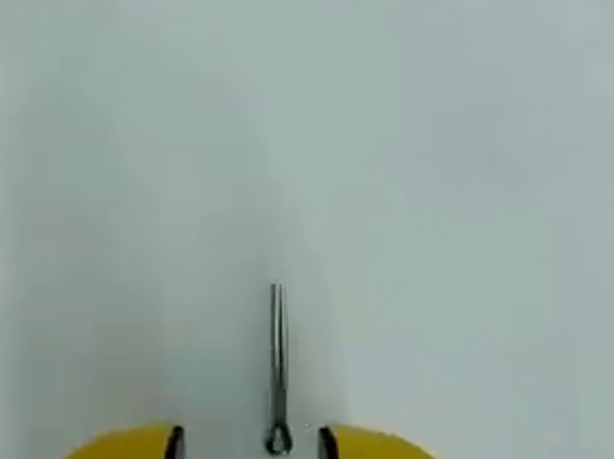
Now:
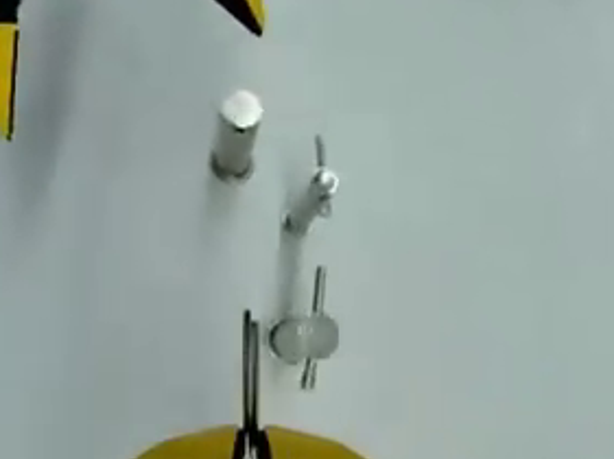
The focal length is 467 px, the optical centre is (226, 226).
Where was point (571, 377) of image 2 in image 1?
[527, 231]
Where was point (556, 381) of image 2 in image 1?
[500, 242]
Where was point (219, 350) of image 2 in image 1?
out of view
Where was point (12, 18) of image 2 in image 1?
moved
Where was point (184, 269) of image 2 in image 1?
out of view
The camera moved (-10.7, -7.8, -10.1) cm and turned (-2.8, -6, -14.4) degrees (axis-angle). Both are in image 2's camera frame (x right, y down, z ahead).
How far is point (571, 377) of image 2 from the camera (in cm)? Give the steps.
Match in image 1: (527, 231)
Lens distortion: too large to triangulate
Estimated depth ≈ 24.5 cm
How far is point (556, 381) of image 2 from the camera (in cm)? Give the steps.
Match in image 1: (500, 242)
Lens distortion: too large to triangulate
Estimated depth ≈ 24.4 cm
